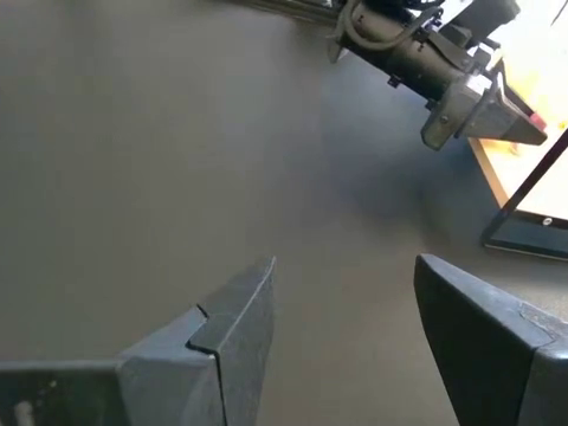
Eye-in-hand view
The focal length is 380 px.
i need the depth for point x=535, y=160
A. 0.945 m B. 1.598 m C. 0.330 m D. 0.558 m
C. 0.330 m
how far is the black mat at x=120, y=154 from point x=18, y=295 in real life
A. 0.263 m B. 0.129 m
B. 0.129 m
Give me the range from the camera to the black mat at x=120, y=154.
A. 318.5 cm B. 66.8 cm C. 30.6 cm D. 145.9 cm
C. 30.6 cm
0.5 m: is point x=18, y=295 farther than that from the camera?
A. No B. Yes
A. No
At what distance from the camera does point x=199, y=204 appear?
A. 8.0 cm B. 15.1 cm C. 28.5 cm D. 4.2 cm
C. 28.5 cm
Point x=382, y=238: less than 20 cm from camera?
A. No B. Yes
A. No
